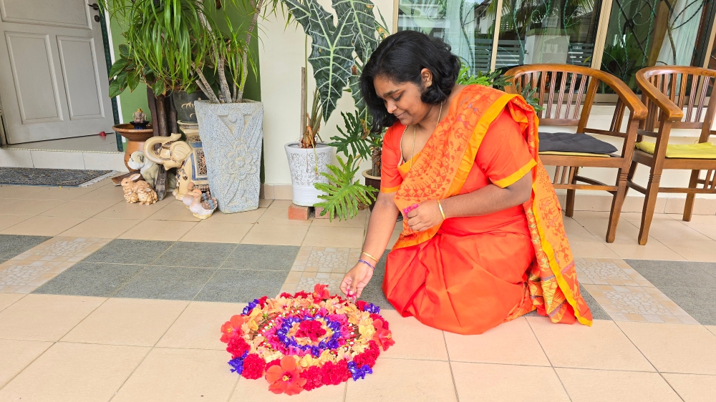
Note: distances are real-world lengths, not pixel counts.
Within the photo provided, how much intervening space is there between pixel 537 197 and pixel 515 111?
0.99 ft

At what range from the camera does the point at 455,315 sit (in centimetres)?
141

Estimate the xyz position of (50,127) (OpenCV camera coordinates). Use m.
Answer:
(-2.70, -0.64, 3.87)

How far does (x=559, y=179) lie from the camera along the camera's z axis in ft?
8.82

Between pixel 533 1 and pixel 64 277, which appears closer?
pixel 64 277

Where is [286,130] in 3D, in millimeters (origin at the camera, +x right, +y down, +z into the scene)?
(-460, -451, 2818)

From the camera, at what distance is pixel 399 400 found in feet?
3.72

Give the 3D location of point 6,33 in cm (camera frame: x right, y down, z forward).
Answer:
(-281, -134, 351)

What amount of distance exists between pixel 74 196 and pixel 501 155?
2.78m

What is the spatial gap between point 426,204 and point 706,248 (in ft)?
6.01

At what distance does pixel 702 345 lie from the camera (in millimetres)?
1403

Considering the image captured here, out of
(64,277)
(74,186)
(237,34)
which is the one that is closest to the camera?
(64,277)

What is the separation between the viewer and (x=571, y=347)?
1.37 m

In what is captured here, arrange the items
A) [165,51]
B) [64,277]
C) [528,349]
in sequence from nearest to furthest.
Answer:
[528,349] < [64,277] < [165,51]

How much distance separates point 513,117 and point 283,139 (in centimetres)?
180

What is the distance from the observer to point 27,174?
335cm

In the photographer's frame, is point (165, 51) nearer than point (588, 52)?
Yes

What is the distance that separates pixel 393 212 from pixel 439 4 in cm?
175

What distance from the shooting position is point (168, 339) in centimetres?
136

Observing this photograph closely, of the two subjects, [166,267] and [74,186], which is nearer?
[166,267]

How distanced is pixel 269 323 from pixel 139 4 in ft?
5.61

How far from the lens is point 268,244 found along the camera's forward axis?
2.16 m

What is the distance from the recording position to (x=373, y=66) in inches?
47.6
